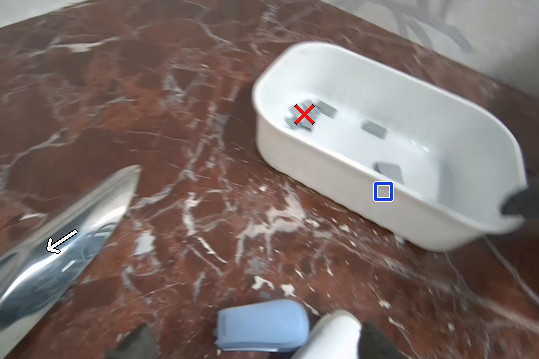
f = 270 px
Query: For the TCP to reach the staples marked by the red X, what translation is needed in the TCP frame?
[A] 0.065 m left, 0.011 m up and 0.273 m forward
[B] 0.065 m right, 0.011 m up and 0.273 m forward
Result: [B] 0.065 m right, 0.011 m up and 0.273 m forward
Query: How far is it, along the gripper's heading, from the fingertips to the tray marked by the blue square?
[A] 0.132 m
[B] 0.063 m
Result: [A] 0.132 m
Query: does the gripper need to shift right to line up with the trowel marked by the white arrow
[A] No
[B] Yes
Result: [A] No
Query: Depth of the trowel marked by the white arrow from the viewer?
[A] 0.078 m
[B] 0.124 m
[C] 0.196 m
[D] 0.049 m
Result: [C] 0.196 m
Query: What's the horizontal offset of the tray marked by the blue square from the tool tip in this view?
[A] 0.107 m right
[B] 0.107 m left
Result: [A] 0.107 m right
